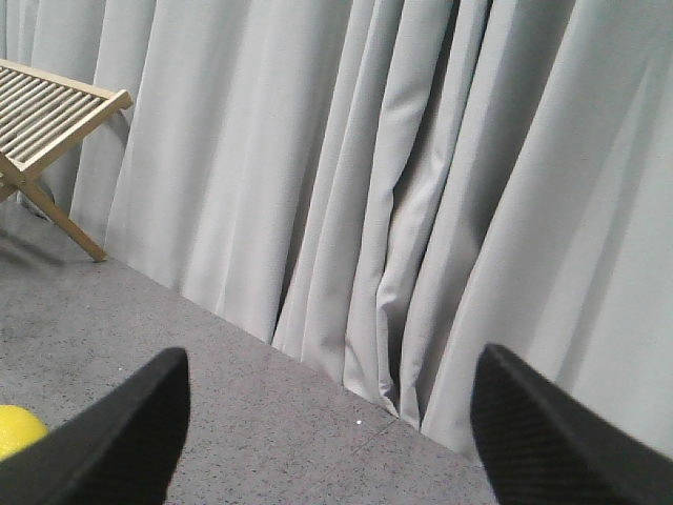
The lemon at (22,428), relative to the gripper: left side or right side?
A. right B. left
B. left
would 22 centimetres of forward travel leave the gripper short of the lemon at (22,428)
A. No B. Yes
A. No
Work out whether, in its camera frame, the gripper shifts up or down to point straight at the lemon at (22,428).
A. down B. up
A. down
